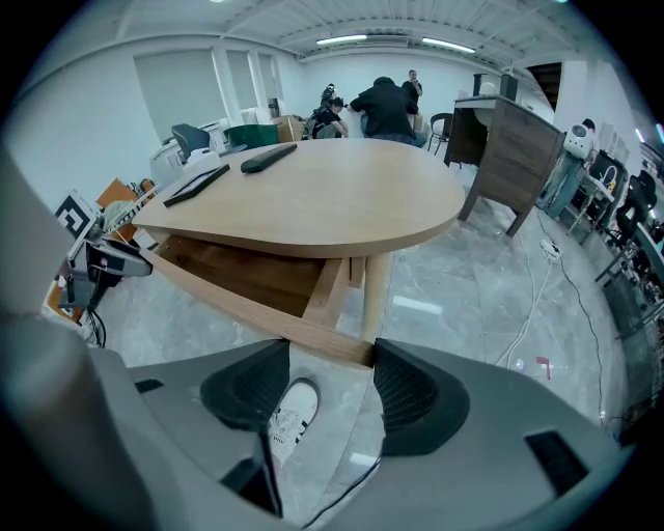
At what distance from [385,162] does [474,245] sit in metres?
0.827

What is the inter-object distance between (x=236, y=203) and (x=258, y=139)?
10.073 ft

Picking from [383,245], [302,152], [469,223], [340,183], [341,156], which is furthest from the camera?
[469,223]

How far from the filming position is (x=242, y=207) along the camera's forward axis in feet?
0.533

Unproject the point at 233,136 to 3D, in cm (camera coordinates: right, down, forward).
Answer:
(-170.2, -225.2, 204.5)

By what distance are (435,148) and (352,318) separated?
9.228 feet

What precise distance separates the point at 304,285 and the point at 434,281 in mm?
604

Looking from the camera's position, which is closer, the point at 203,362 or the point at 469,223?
the point at 203,362

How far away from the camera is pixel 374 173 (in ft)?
0.622

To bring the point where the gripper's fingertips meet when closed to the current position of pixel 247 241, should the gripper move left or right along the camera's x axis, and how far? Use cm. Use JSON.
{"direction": "left", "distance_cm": 6.5}

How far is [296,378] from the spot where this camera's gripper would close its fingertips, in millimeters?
426

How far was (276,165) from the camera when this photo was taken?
264mm

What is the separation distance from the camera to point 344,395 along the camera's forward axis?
36.0 cm

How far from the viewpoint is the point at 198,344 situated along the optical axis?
18.29 inches

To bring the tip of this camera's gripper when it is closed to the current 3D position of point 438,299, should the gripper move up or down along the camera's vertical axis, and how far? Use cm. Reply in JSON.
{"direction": "down", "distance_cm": 8.6}

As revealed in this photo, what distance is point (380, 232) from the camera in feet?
0.369

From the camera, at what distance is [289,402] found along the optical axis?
1.147 ft

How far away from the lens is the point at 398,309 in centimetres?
50.9

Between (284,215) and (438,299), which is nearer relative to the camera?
(284,215)

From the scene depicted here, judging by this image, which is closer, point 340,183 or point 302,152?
point 340,183

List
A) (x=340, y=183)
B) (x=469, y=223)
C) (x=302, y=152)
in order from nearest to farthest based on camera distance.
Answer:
(x=340, y=183) < (x=302, y=152) < (x=469, y=223)

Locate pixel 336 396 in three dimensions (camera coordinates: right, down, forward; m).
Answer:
(0.020, 0.380, 0.360)

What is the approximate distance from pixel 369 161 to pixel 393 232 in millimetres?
189

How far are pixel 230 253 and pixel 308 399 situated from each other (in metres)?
0.438

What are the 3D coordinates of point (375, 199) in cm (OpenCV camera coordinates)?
(4.5, -6.2, 14.4)

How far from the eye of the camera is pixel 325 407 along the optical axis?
0.343 metres

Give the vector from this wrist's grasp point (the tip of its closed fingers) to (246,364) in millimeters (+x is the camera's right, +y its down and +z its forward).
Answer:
(-29, -9, -51)
